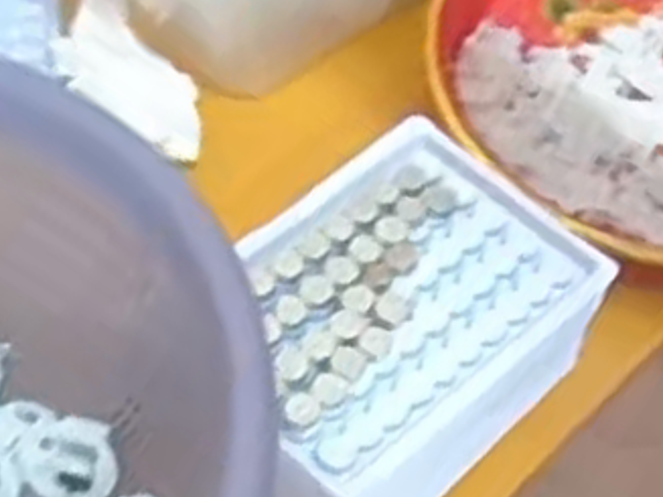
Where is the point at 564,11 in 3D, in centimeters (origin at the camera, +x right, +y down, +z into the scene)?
(10.7, -10.8, 63.7)

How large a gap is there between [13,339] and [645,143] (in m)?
0.269

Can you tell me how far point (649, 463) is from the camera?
41.14 inches

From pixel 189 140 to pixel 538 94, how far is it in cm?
14.6

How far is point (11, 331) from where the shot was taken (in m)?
0.493

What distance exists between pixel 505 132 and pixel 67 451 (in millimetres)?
222

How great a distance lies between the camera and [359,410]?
43.5 cm

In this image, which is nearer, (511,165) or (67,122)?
(67,122)

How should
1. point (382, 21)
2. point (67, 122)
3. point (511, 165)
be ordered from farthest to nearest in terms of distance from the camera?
1. point (382, 21)
2. point (511, 165)
3. point (67, 122)

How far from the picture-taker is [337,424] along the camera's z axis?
43.1cm

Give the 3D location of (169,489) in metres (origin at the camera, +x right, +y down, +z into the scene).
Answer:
(-0.053, 0.079, 0.451)

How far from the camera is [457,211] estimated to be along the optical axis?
0.482 metres

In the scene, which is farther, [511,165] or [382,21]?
[382,21]

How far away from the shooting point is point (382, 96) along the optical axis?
60.8cm

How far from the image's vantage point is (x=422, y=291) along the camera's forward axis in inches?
18.36

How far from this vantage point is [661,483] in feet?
3.400

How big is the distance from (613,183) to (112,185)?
0.719 feet

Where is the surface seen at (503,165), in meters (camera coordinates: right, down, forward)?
(0.069, -0.033, 0.555)

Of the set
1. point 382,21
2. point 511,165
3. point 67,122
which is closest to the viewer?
point 67,122

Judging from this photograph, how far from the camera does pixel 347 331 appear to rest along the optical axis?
1.461 feet
